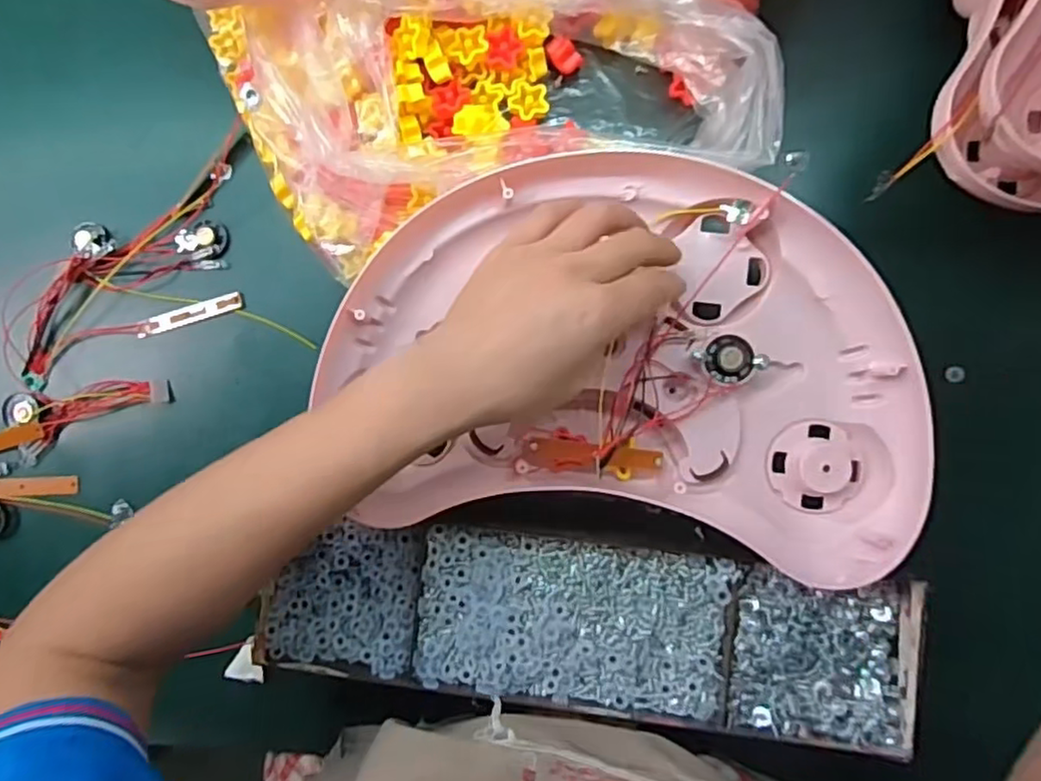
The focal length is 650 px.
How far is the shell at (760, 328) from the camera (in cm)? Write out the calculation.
Endpoints: (319, 351), (935, 438)
Real span ~ 37.1 cm
Apparent span = sqrt((935 - 319)**2 + (438 - 351)**2) = 622 px
Depth = focal length * real span / apparent span = 650 * 37.1 / 622 = 38.8 cm
